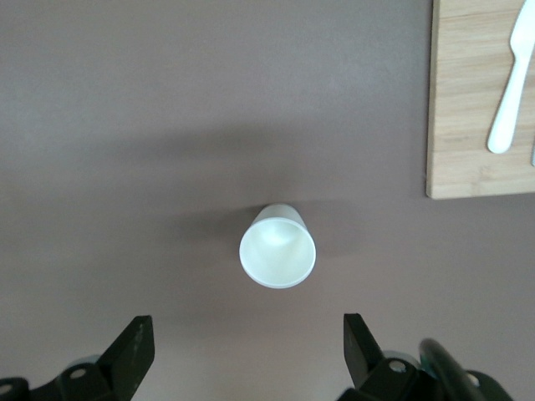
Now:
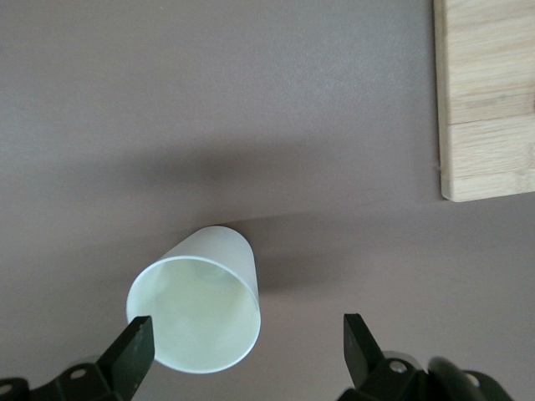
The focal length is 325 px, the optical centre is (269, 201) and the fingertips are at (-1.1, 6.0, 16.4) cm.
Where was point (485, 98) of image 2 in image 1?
[455, 137]
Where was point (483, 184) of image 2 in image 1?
[451, 189]
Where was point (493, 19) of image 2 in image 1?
[464, 91]
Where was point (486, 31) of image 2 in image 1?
[459, 98]
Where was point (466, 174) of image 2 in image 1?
[441, 182]
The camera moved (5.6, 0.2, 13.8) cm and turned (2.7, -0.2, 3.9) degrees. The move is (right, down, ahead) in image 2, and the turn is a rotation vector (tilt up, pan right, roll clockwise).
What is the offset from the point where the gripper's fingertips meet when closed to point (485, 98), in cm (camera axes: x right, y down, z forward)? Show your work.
Match in image 1: (455, 137)
Lens distortion: small
Corrected for the turn = (455, 137) rotated by (-2.7, 0.2, -3.9) degrees = (451, 140)
Parallax in y = 140 - 98 = 42 px
Pixels from centre = 140 - 201 = -61 px
Depth = (focal length × move down - pixels from centre × move ahead) / parallax = (325 × 0.2 - (-61) × 13.8) / 42 = (65 - (-841.8)) / 42 = 906.8 / 42 = 21.6 cm
Right of the camera ≈ 14.6 cm
Down from the camera ≈ -7.0 cm
From the fingertips = (right, down, depth) - fingertips = (14.6, -7.0, 21.6) - (-1.1, 6.0, 16.4) = (15.7, -13.0, 5.2) cm
If I closed now, would that point be between the fingertips? no
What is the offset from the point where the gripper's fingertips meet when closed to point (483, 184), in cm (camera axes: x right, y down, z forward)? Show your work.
Match in image 1: (451, 189)
Lens distortion: small
Corrected for the turn = (451, 189) rotated by (-2.7, 0.2, -3.9) degrees = (451, 192)
Parallax in x = 451 - 483 = -32 px
Pixels from centre = 451 - 269 = 182 px
Depth = (focal length × move right - pixels from centre × move ahead) / parallax = (325 × 5.6 - 182 × 13.8) / (-32) = (1820 - 2511.6) / (-32) = -691.6 / (-32) = 21.6 cm
Right of the camera ≈ 14.4 cm
Down from the camera ≈ -1.2 cm
From the fingertips = (right, down, depth) - fingertips = (14.4, -1.2, 21.6) - (-1.1, 6.0, 16.4) = (15.5, -7.2, 5.2) cm
If I closed now, would that point be between the fingertips? no
